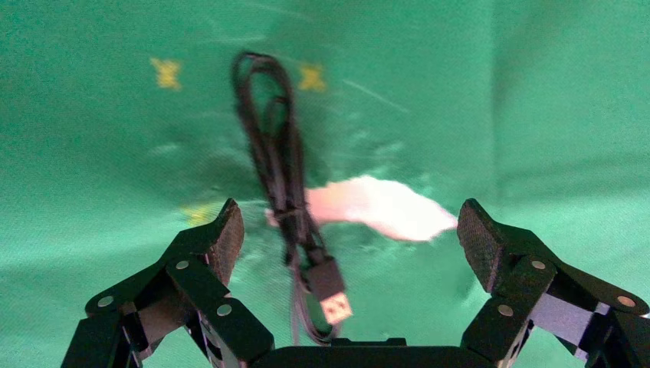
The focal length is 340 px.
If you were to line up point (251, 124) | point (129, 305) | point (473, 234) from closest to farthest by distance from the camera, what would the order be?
point (129, 305), point (473, 234), point (251, 124)

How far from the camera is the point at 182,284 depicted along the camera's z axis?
92 millimetres

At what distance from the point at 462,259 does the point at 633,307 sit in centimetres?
10.8

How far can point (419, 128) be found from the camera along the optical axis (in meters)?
0.174

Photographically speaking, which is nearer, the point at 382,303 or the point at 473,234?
the point at 473,234

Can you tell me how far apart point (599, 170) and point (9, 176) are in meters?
0.310

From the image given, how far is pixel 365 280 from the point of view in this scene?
0.185m

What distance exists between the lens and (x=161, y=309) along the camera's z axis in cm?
9.6

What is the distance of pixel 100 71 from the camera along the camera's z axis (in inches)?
6.03

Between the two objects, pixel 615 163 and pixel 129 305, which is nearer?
pixel 129 305

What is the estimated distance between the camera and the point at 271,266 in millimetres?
178

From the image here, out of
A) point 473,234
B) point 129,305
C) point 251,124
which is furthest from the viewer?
point 251,124

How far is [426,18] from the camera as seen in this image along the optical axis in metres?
0.165

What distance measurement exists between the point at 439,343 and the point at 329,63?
171mm

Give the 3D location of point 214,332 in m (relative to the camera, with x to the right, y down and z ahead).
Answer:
(-0.026, 0.034, 0.077)

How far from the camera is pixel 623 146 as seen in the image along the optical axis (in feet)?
0.628

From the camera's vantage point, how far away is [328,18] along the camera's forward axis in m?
0.160

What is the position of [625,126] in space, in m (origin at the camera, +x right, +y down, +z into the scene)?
(0.171, -0.035, 0.189)

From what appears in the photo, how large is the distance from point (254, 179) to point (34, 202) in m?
0.105

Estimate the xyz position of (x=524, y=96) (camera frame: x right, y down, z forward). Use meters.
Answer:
(0.106, -0.049, 0.178)

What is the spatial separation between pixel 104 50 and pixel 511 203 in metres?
0.222

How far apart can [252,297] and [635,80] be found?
243mm
